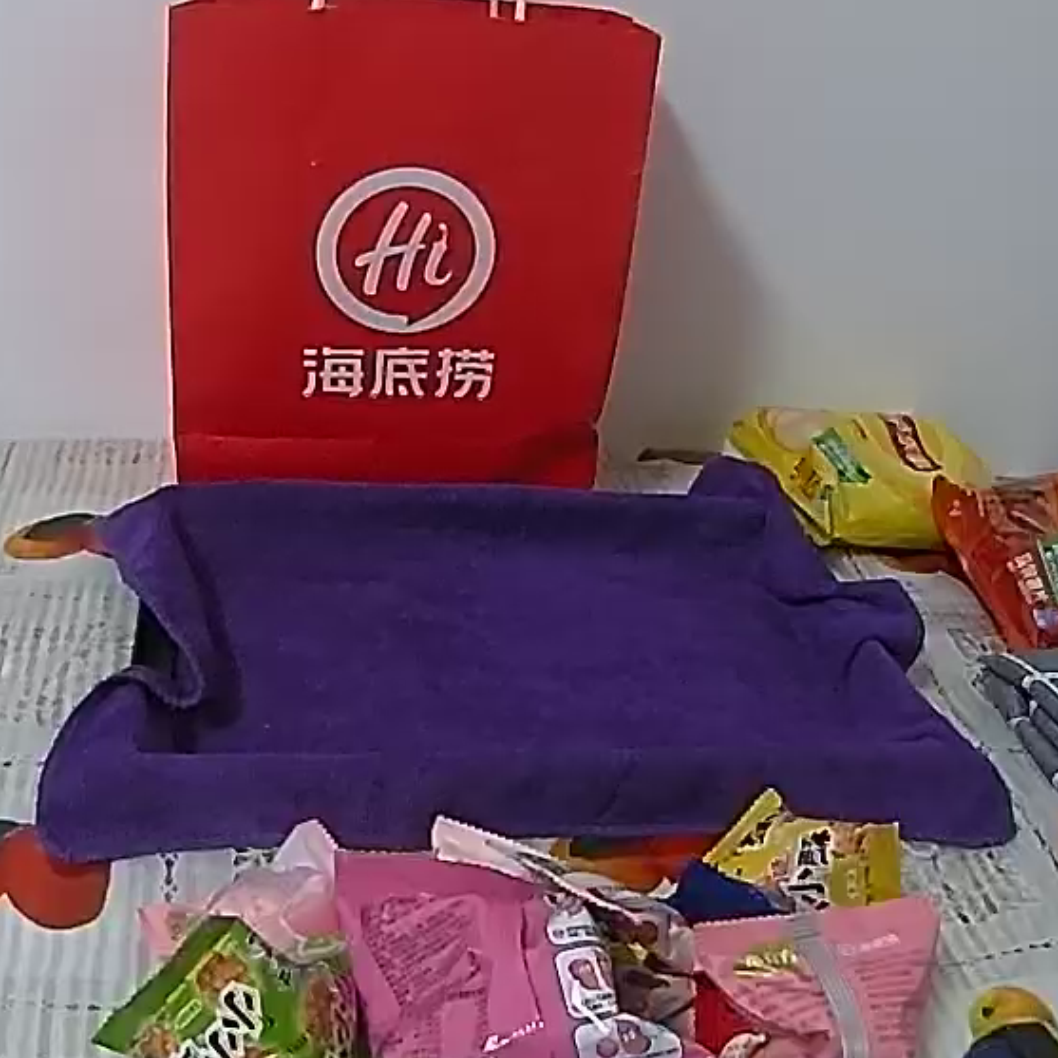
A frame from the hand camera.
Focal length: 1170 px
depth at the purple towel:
52.0 centimetres
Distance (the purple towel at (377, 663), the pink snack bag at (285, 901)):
15.8 centimetres
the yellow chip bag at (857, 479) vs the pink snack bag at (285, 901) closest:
the pink snack bag
